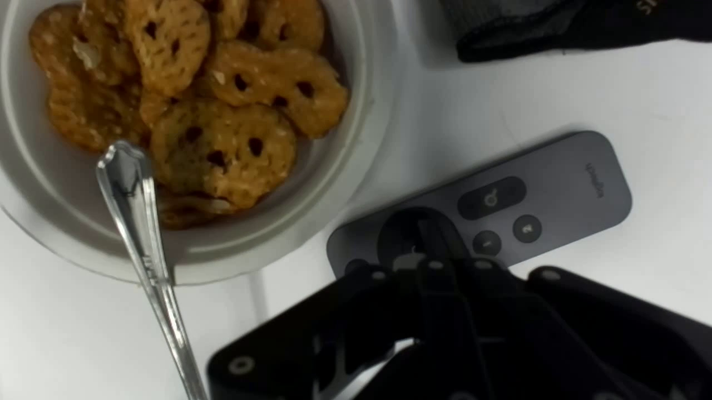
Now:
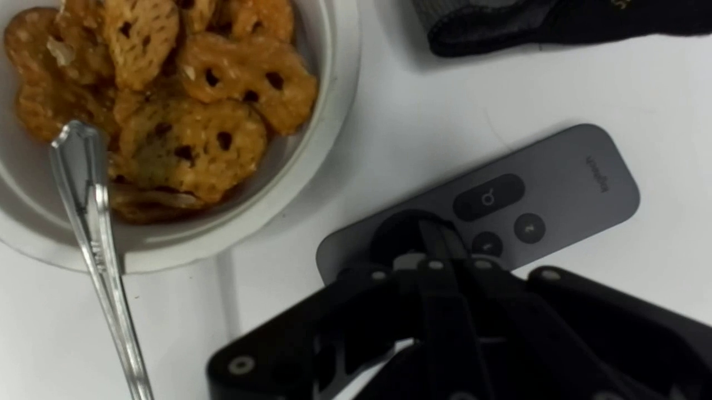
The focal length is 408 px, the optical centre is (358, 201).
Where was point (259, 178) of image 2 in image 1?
[289, 182]
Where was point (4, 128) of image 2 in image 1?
[37, 134]
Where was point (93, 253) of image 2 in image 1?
[145, 267]
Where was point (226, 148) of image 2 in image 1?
[257, 154]
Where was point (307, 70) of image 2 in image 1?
[339, 83]
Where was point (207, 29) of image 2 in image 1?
[238, 36]
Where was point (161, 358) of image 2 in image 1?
[194, 341]
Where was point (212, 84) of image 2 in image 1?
[241, 89]
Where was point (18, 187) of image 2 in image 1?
[60, 196]
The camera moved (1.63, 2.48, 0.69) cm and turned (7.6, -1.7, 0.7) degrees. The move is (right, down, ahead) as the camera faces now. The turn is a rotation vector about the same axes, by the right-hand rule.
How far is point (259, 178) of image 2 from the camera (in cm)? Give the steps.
In image 1: (289, 182)
Lens distortion: small
With the camera's turn undone = (289, 182) rotated by (-7.6, 1.7, -0.7) degrees = (301, 237)
Shift in y = 237 - 178 = 59 px
Pixels from centre = 237 - 201 = 36 px
Depth = (focal length * move down - pixels from centre * move ahead) / shift = (408 * 2.48 - 36 * 0.69) / 59 = (1011.84 - 24.84) / 59 = 987 / 59 = 16.7 cm
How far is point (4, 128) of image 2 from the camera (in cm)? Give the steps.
In image 1: (37, 134)
Lens distortion: small
With the camera's turn undone = (37, 134) rotated by (-7.6, 1.7, -0.7) degrees = (59, 193)
Shift in y = 193 - 128 = 65 px
Pixels from centre = 193 - 201 = -8 px
Depth = (focal length * move down - pixels from centre * move ahead) / shift = (408 * 2.48 - (-8) * 0.69) / 65 = (1011.84 - (-5.52)) / 65 = 1017.36 / 65 = 15.7 cm
